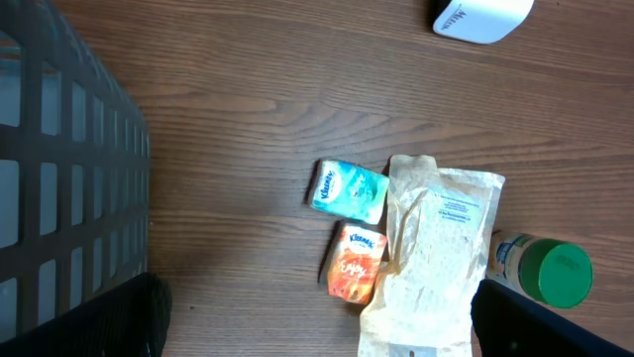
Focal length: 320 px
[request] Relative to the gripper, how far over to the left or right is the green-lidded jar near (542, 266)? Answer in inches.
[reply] 8.6 inches to the right
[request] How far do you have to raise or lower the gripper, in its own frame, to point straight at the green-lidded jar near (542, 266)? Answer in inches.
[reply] 5.5 inches down
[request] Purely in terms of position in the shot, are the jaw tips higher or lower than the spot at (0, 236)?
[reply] lower
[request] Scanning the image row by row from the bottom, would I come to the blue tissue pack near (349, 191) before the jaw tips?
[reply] no
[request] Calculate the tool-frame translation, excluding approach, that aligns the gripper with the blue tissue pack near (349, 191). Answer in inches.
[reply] 1.2 inches to the right; 3.3 inches down
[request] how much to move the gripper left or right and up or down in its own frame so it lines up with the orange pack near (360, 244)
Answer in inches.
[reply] 1.7 inches to the right; 5.3 inches down
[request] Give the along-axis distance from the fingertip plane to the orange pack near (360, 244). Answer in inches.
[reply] 7.8 inches
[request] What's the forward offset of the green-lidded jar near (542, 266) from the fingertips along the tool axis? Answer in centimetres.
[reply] 17.2 centimetres
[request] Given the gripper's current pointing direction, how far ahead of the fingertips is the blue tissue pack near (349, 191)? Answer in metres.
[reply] 0.218 metres
